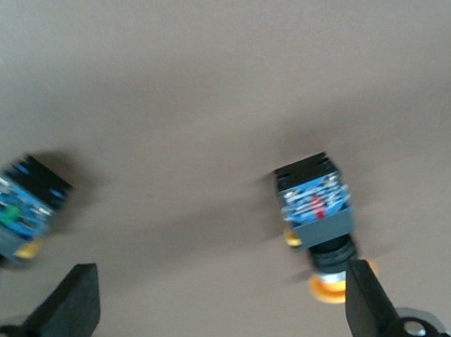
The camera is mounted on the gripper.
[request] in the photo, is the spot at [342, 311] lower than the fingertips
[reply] Yes.
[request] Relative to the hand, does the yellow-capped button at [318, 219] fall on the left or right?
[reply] Right.
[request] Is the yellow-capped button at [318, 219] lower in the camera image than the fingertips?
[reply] No.
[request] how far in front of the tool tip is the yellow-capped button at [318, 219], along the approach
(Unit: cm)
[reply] ~6 centimeters.
